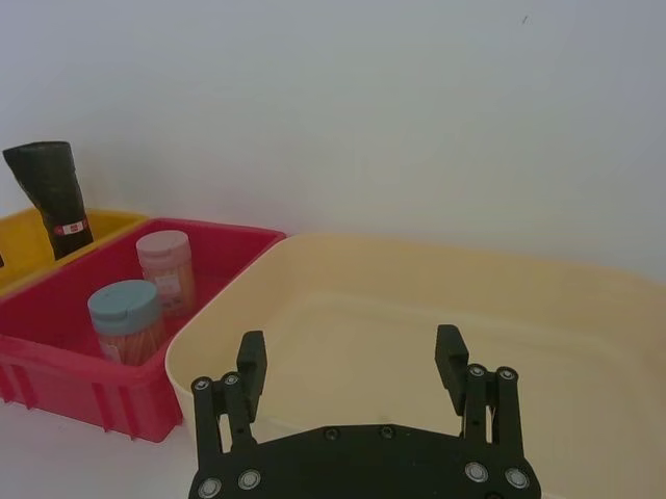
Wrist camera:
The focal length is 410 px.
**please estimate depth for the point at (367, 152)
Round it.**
The point at (367, 152) lies at roughly 40 centimeters from the camera.

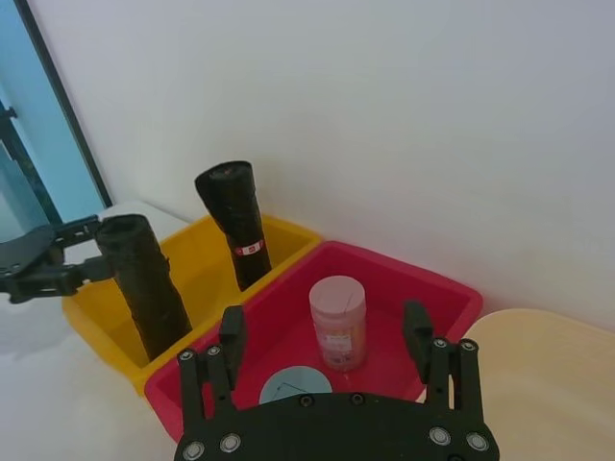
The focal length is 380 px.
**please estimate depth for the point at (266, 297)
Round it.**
The point at (266, 297) lies at roughly 36 centimeters from the camera.

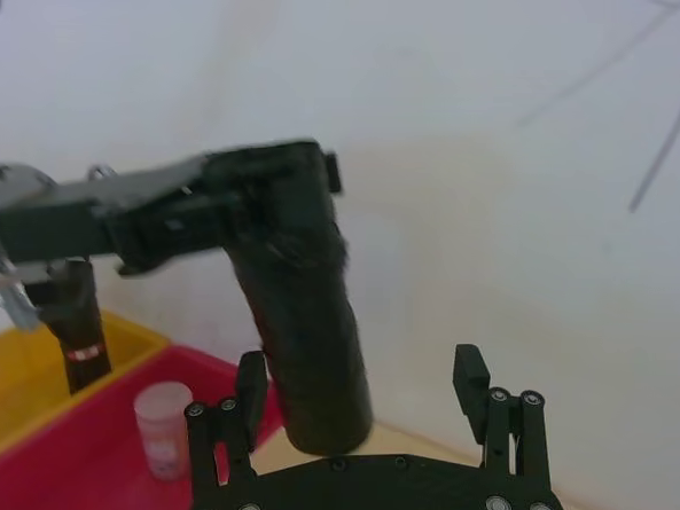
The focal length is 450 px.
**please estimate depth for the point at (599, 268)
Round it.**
The point at (599, 268) lies at roughly 28 centimeters from the camera.

